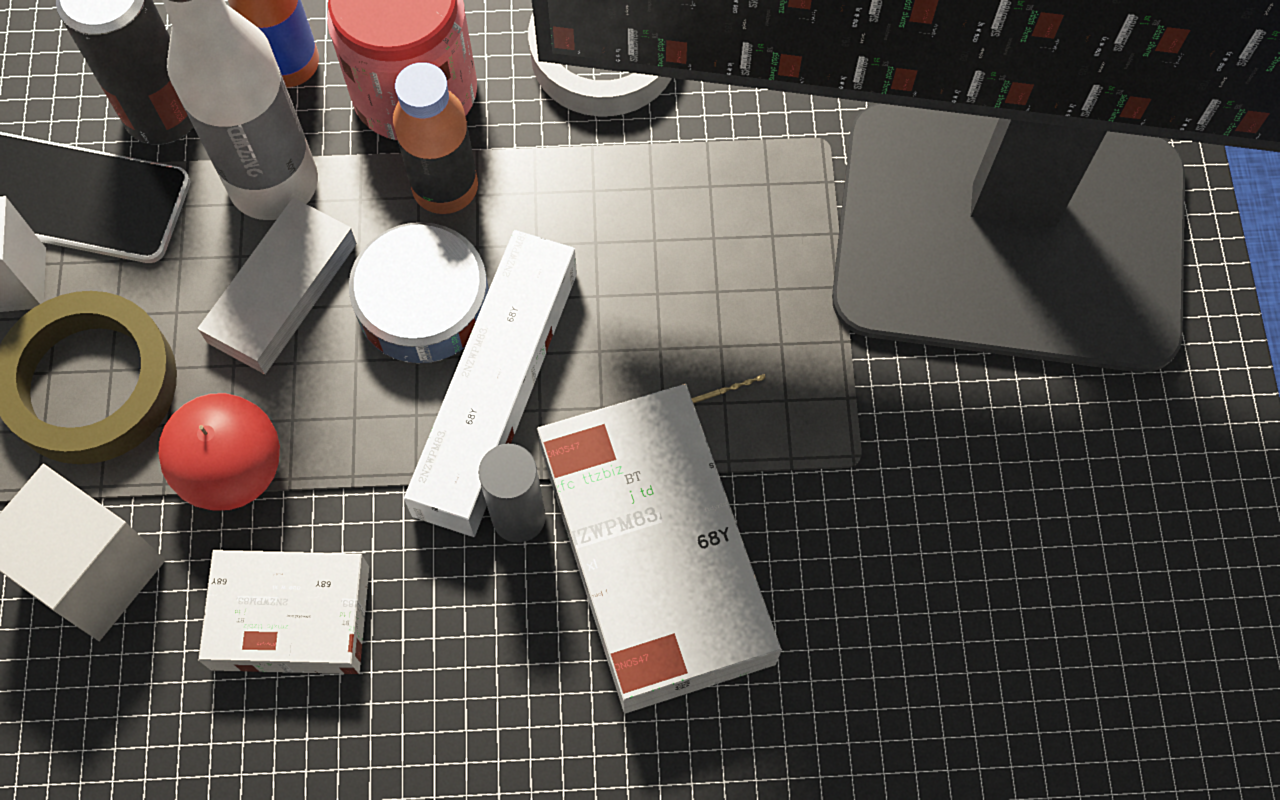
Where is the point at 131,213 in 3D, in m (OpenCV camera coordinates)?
(-0.330, -0.121, 0.999)

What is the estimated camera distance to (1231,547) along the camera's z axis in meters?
0.929

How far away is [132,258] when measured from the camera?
992 mm

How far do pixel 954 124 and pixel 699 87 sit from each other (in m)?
0.172

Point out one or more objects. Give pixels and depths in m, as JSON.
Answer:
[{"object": "box", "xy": [657, 548], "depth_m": 0.882}, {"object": "block", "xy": [278, 285], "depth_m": 0.965}]

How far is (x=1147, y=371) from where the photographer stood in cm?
96.4

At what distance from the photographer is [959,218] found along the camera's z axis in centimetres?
99.6

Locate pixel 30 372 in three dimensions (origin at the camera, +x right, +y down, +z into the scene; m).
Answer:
(-0.380, -0.017, 0.962)

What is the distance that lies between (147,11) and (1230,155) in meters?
1.266

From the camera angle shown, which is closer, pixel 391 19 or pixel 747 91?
pixel 391 19

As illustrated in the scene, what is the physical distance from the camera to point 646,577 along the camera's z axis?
0.876 m

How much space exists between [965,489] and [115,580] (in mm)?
505

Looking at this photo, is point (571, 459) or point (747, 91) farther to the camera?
point (747, 91)

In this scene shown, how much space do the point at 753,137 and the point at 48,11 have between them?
1.629ft

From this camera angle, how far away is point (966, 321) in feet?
3.180

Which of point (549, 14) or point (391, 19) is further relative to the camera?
point (391, 19)

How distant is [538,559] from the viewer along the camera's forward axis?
926mm

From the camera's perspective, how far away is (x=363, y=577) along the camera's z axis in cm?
90.6
